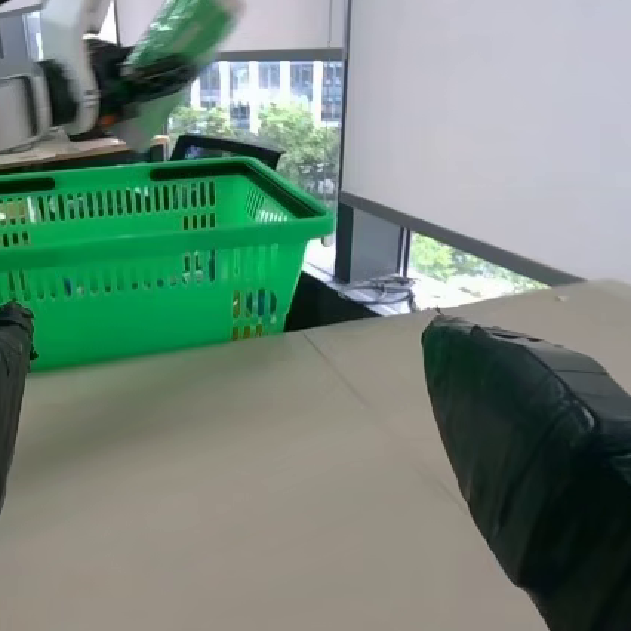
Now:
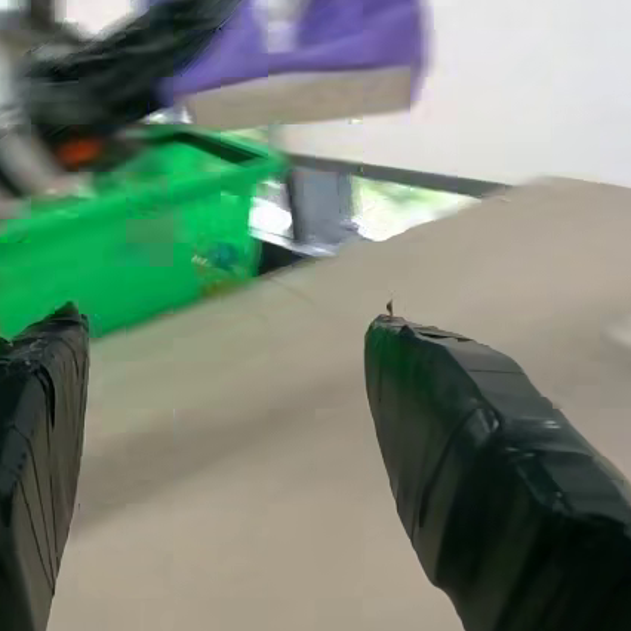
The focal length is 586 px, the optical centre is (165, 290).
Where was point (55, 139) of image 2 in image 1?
moved
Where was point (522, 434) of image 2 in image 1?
on the gripper
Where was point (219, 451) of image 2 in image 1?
[216, 516]
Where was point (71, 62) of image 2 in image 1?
moved
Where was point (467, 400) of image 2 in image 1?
on the gripper
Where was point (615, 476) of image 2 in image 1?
on the gripper
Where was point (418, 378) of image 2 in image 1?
on the gripper
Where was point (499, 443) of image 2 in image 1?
on the gripper
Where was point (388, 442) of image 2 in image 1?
on the gripper
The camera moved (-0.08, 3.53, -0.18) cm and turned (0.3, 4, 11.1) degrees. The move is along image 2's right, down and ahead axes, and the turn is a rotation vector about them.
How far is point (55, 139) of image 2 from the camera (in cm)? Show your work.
Match in image 1: it moved, so can't triangulate
Depth by eye ≈ 26.2 cm
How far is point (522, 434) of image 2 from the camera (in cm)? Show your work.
Match in image 1: it moves with the camera, so can't triangulate
Depth by eye ≈ 6.2 cm
